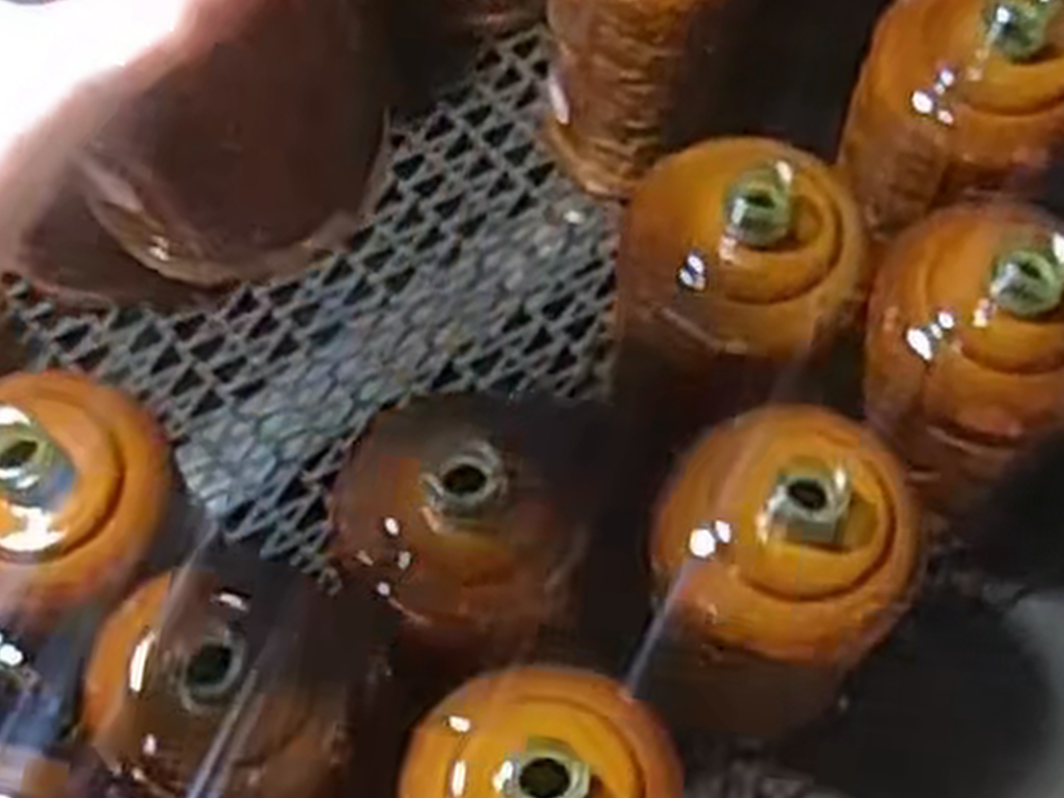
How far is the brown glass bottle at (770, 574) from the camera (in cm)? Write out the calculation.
Endpoints: (776, 404), (776, 742)
Physical size ≈ 12.8 cm
Size in the image = 742 − 404 = 338 px
Focal length ≈ 1590 px
Depth = focal length × physical size ÷ size in the image = 1590 × 12.8 ÷ 338 = 60.2 cm
